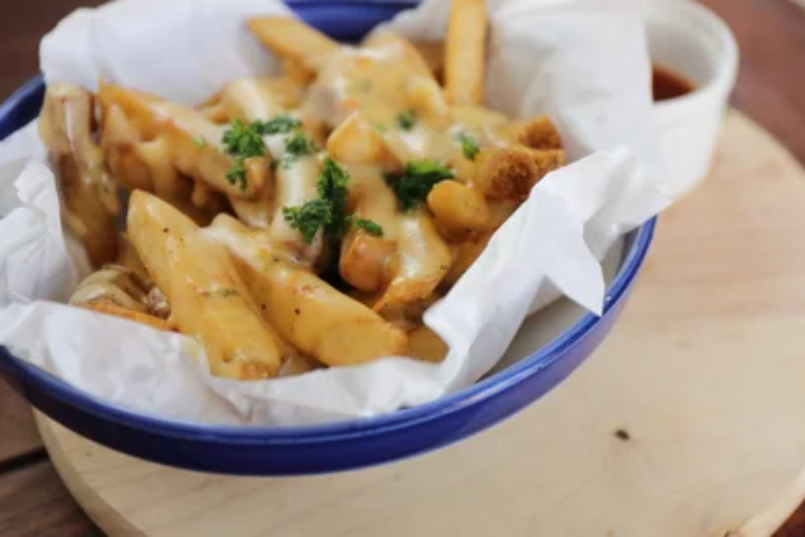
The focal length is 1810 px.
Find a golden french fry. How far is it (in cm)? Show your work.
Position in the image: (305, 303)
Edges: (208, 229), (383, 356)
Size in pixels = √((383 - 208)² + (356 - 229)²) = 216 px
Physical size ≈ 5.5 cm
Depth = focal length × physical size / size in pixels = 1810 × 5.5 / 216 = 46.1 cm
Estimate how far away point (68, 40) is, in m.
0.533
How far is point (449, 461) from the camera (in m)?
0.494
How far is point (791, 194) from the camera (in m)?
0.590
